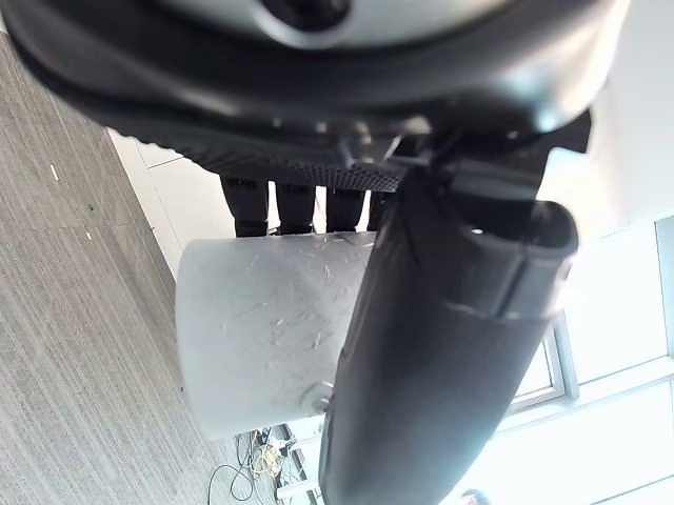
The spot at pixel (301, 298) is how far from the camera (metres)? 0.111 metres
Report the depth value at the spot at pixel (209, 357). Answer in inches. 3.9 inches
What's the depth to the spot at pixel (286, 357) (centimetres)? 10.3 centimetres
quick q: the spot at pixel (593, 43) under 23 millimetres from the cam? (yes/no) no
